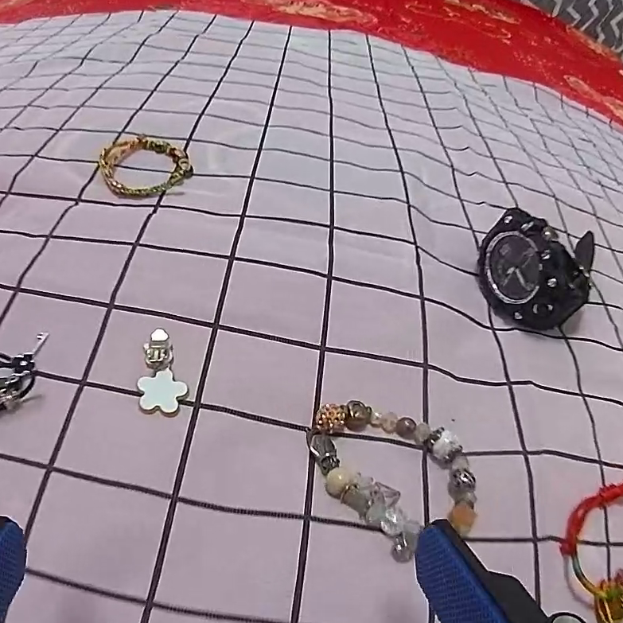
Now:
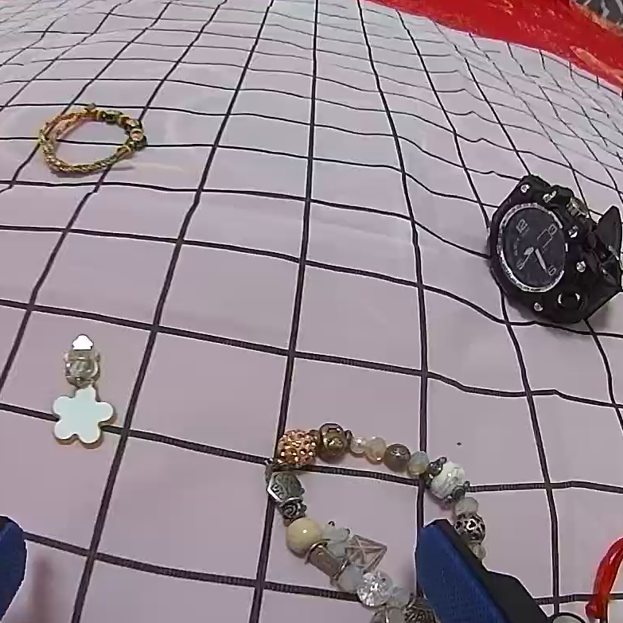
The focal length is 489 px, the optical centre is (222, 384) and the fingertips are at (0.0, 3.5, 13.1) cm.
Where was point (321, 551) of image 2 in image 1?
[352, 491]
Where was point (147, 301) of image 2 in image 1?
[208, 304]
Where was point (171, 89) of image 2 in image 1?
[209, 123]
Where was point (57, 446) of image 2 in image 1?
[142, 415]
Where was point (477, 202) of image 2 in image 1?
[470, 229]
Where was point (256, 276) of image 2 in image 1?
[293, 288]
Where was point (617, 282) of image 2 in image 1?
[584, 295]
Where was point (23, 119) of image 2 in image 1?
[79, 143]
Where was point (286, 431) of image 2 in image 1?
[322, 404]
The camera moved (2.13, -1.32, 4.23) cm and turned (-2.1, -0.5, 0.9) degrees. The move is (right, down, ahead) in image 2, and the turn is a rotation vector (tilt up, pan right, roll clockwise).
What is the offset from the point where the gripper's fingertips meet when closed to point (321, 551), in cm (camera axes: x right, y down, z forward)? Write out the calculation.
Match in image 1: (352, 491)
Lens distortion: small
With the camera's turn undone = (352, 491) rotated by (2.1, 0.5, -0.9) degrees = (357, 471)
Shift in y = 471 - 551 = -80 px
Pixels from centre = 471 - 384 = 87 px
Depth = (focal length × move down - pixels from centre × move ahead) / shift = (489 × (-1.32) - 87 × 4.23) / (-80) = (-645.48 - 368.01) / (-80) = -1013.49 / (-80) = 12.7 cm
Right of the camera ≈ 2.7 cm
Down from the camera ≈ 4.5 cm
From the fingertips = (right, down, depth) - fingertips = (2.7, 4.5, 12.7) - (0.0, 3.5, 13.1) = (2.7, 1.0, -0.4) cm
Is that point where the fingertips would close? maybe
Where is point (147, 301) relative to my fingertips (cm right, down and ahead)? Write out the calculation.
Match in image 1: (208, 304)
Lens distortion: small
With the camera's turn undone = (208, 304) rotated by (2.1, 0.5, -0.9) degrees = (211, 286)
Shift in x = 211 - 147 = 64 px
Pixels from centre = 211 - 222 = -11 px
Depth = (focal length × move right - pixels from centre × move ahead) / shift = (489 × 2.13 - (-11) × 4.23) / 64 = (1041.57 - (-46.53)) / 64 = 1088.1 / 64 = 17.0 cm
Right of the camera = (x - centre x) × depth / focal length = (147 - 222) × 17.0 / 489 = -2.6 cm
Down from the camera = (y - centre y) × depth / focal length = (301 - 384) × 17.0 / 489 = -2.9 cm
From the fingertips = (right, down, depth) - fingertips = (-2.6, -2.9, 17.0) - (0.0, 3.5, 13.1) = (-2.6, -6.4, 3.9) cm
Is that point where the fingertips would close? no
